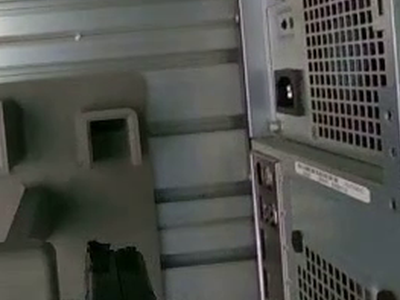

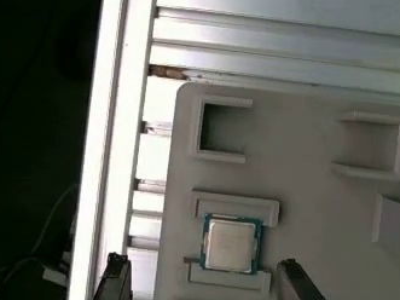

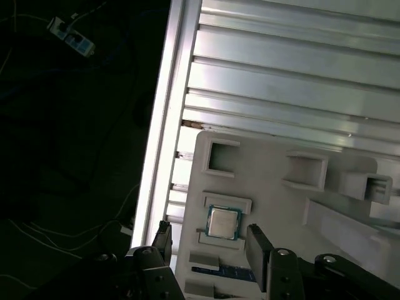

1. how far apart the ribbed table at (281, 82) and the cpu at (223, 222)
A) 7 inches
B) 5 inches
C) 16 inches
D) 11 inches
A)
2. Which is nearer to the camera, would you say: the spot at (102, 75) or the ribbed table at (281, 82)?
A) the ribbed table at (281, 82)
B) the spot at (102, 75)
A)
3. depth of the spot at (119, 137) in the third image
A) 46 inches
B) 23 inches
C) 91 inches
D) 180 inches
A)
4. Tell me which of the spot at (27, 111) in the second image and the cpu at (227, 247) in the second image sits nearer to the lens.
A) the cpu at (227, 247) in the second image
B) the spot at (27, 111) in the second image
A)
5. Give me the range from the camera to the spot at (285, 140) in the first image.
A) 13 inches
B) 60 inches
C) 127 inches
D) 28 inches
A)
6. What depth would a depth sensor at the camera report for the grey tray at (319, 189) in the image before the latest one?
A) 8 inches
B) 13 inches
B)
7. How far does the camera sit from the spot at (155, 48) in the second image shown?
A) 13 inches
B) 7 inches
A)
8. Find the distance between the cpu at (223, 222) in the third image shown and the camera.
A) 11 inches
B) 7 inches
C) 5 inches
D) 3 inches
A)
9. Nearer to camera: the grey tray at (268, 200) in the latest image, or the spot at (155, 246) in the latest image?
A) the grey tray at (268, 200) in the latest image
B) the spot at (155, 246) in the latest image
B)
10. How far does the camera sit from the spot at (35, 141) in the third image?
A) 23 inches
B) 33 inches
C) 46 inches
C)
